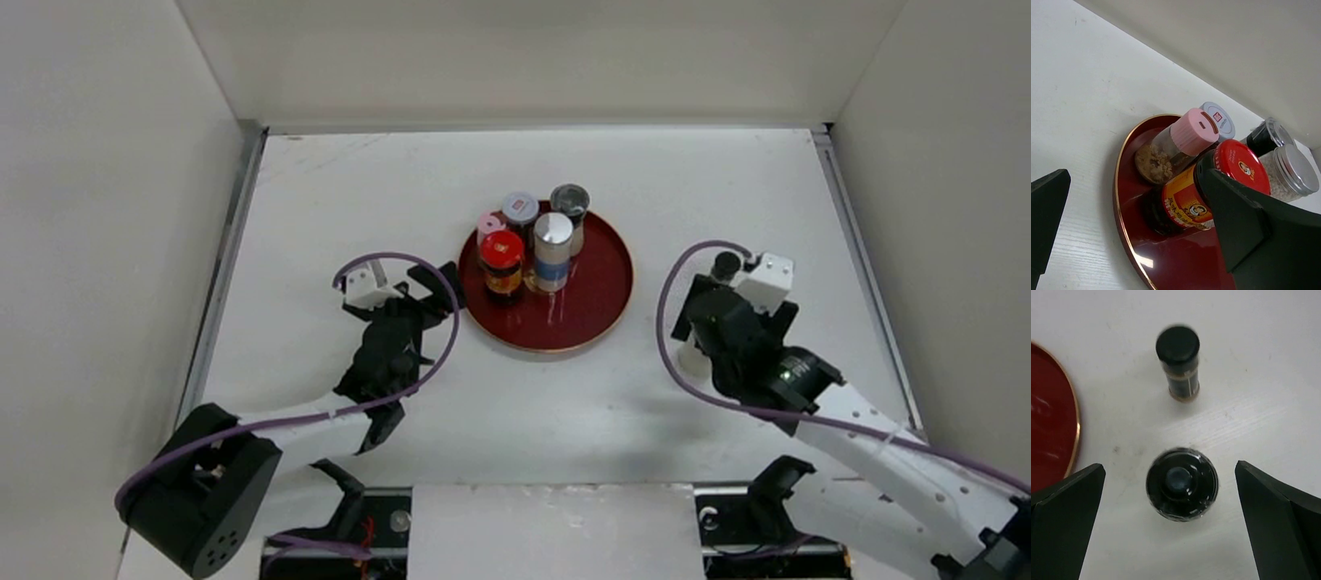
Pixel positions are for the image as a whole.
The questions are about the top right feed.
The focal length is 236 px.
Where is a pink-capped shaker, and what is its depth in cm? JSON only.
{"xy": [1195, 130], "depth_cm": 25.0}
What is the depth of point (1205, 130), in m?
0.260
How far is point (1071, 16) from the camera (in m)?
0.418
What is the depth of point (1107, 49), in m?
0.425
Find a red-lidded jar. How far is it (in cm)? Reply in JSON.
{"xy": [1236, 170], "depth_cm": 20.2}
